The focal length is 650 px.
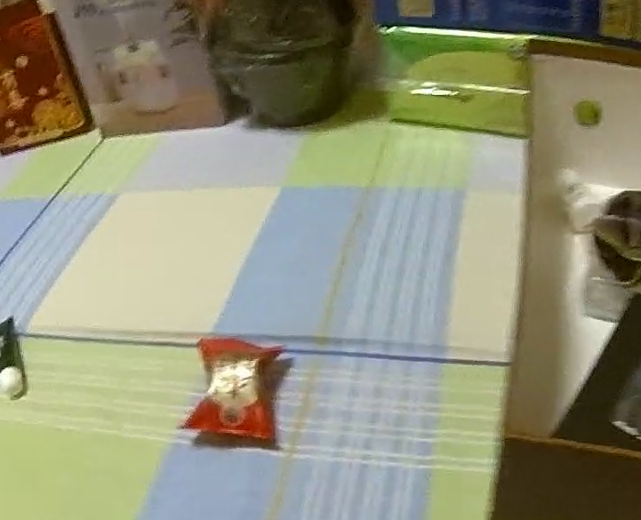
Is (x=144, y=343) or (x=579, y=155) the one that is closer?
(x=144, y=343)

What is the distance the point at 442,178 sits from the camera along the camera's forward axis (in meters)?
0.523

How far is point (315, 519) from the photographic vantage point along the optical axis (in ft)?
0.999

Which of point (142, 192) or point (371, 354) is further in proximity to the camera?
point (142, 192)

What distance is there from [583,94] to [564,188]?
7.1 centimetres

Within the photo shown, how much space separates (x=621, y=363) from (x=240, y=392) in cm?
20.0

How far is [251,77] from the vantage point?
57.3cm

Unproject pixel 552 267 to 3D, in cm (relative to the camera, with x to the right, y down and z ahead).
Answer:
(14.7, 0.0, 40.8)

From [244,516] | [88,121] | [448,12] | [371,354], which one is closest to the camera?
[244,516]

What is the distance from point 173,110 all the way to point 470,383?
1.325 ft

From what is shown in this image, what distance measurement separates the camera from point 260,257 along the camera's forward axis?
1.536ft

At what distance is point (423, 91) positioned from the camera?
56.5cm

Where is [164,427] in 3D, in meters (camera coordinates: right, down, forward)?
(-0.088, 0.093, 0.360)

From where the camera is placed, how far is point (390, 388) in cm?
36.6

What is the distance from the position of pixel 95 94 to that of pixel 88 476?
41.0cm

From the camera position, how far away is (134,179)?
0.579 m

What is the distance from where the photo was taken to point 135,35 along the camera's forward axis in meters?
0.576

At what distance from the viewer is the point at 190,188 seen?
553 millimetres

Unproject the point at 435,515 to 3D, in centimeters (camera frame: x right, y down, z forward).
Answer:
(5.7, 11.9, 29.9)

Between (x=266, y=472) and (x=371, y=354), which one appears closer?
(x=266, y=472)

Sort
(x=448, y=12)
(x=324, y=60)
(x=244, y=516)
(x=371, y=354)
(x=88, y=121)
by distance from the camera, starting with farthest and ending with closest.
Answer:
(x=88, y=121)
(x=324, y=60)
(x=448, y=12)
(x=371, y=354)
(x=244, y=516)

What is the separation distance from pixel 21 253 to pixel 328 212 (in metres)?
0.254

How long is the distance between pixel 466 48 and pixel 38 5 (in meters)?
0.385
